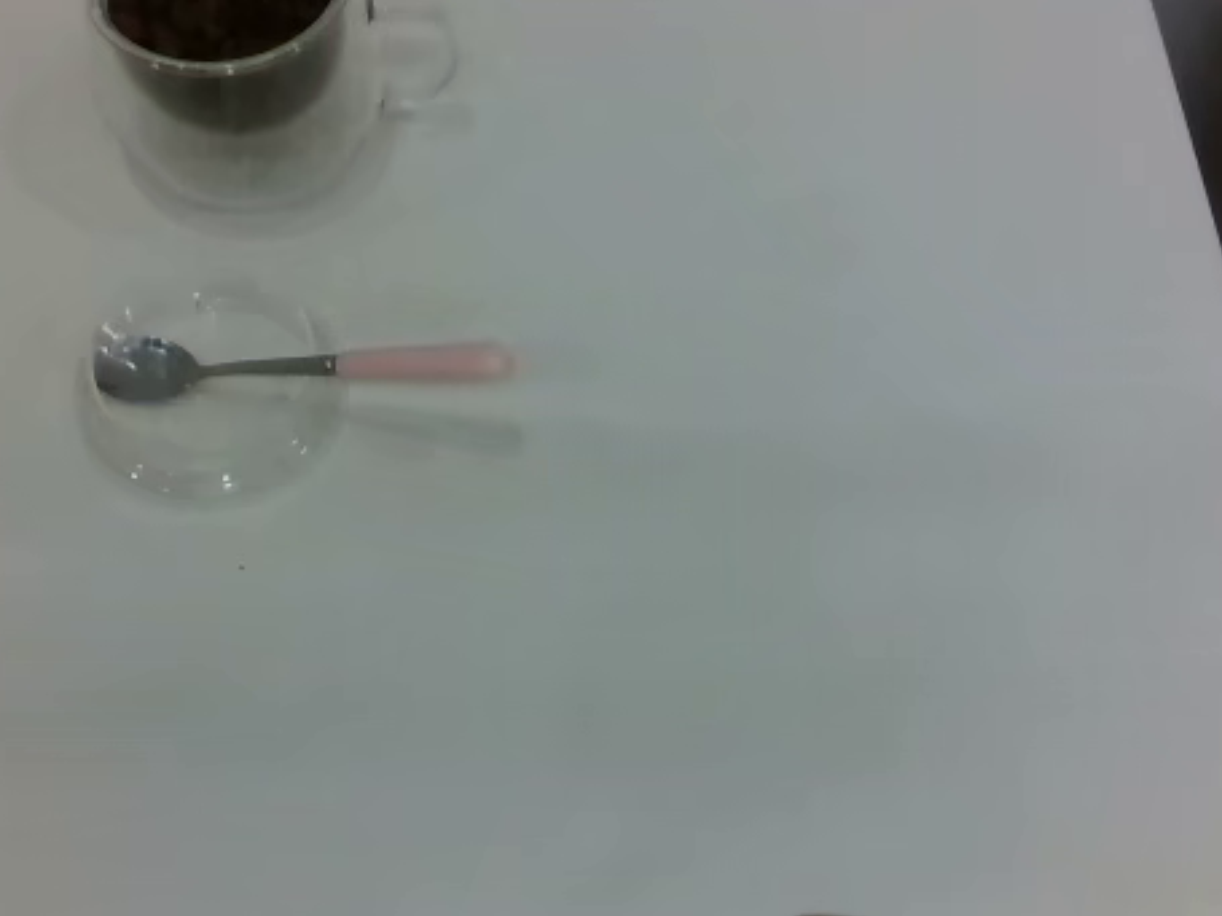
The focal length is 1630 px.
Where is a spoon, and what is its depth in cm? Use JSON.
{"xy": [135, 369], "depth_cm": 55.6}
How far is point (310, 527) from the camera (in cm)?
53.2
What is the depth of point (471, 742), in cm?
49.6
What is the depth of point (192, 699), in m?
0.503
